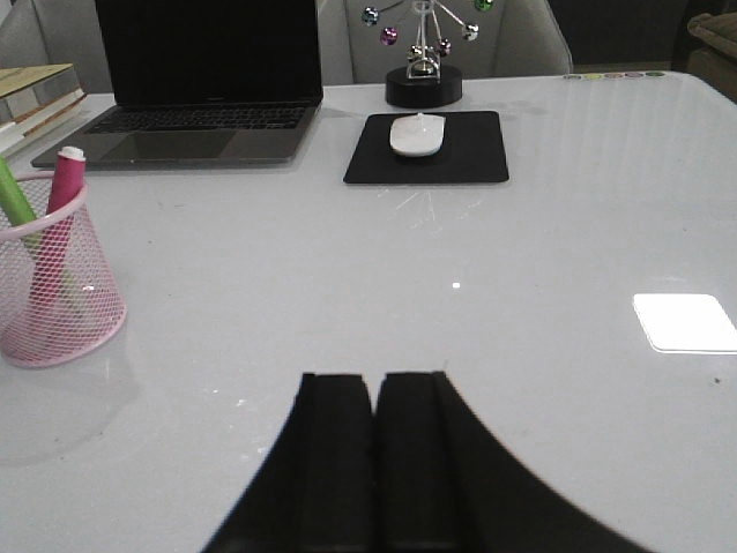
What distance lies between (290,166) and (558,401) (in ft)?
1.303

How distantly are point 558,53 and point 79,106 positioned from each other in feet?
2.362

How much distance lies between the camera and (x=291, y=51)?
29.82 inches

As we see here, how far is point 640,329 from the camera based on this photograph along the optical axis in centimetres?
36.6

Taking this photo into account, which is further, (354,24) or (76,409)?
(354,24)

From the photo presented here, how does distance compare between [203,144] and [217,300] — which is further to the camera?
[203,144]

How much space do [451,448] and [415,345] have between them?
11.03 inches

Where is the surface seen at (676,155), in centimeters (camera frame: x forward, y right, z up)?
(57.7, 31.0, 12.2)

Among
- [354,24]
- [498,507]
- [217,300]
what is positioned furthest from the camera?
[354,24]

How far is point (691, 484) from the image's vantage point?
275mm

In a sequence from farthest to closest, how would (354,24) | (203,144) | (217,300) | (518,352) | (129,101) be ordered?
(354,24), (129,101), (203,144), (217,300), (518,352)

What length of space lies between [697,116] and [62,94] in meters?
0.808

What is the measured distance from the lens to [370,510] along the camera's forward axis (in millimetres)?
79

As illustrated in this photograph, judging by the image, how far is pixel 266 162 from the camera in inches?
24.35

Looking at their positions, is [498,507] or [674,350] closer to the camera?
[498,507]

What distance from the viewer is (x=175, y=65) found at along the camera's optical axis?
781 mm

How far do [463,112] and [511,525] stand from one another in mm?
701

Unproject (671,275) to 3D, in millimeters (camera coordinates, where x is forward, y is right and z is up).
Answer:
(411, 216, 1)

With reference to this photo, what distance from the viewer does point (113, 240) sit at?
50.3 centimetres

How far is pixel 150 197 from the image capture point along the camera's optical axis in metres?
0.570

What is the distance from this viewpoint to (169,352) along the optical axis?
1.233ft

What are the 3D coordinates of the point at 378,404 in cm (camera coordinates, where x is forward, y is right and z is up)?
(10.5, 0.2, -2.3)

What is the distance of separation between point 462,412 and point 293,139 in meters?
0.601
